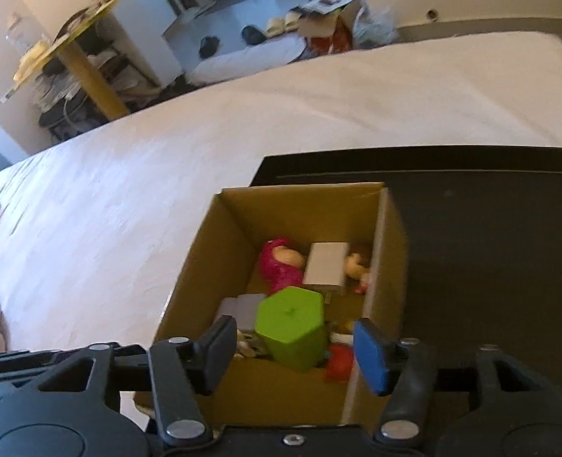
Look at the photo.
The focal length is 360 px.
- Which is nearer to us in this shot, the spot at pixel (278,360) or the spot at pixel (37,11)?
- the spot at pixel (278,360)
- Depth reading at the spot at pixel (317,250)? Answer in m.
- roughly 0.325 m
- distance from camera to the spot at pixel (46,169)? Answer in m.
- roughly 0.861 m
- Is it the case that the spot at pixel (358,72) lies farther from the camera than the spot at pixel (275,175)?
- yes
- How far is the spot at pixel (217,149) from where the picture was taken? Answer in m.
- roughly 0.537 m
